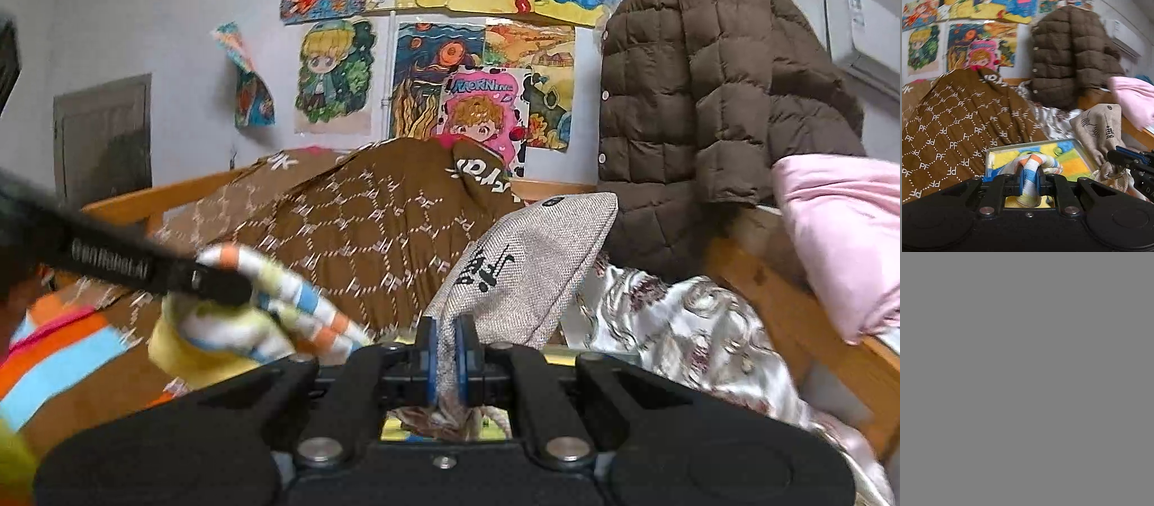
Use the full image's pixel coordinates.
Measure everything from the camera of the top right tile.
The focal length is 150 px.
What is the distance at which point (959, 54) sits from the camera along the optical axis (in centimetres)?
86.0

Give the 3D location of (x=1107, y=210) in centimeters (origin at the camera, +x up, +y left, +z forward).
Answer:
(-3.9, -3.8, 5.2)

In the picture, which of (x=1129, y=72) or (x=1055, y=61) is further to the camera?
(x=1129, y=72)

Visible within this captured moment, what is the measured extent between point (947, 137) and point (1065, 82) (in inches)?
25.21

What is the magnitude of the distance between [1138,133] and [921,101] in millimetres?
945

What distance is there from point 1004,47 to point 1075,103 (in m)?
0.67

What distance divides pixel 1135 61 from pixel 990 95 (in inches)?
89.14

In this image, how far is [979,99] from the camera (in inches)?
24.38

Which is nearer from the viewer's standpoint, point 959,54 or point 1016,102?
point 1016,102

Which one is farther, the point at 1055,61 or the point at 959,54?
the point at 959,54

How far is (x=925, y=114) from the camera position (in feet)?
1.61

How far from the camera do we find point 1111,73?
0.72 meters

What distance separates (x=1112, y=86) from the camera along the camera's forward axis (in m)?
0.54

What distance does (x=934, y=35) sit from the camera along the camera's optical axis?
0.71 metres

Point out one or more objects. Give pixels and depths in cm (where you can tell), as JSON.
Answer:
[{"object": "picture tray", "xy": [1084, 153], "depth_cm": 51.3}, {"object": "striped sock", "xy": [1032, 170]}]

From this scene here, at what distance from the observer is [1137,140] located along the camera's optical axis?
469mm

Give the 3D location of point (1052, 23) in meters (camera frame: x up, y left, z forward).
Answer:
(0.590, -0.135, 0.674)

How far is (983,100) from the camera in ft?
2.05
